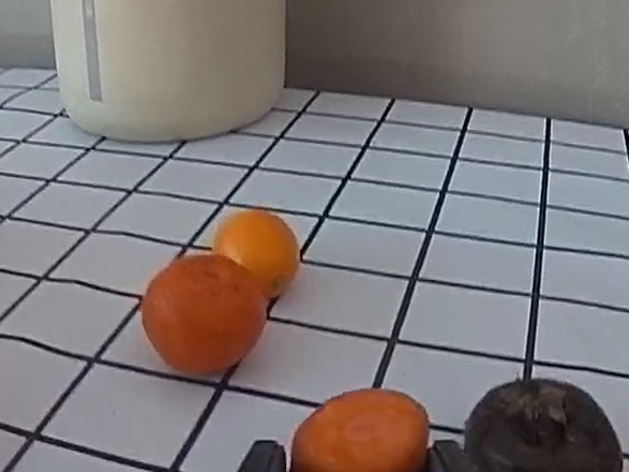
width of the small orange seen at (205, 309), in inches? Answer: 1.5 inches.
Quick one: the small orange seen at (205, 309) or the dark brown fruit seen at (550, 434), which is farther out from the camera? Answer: The small orange.
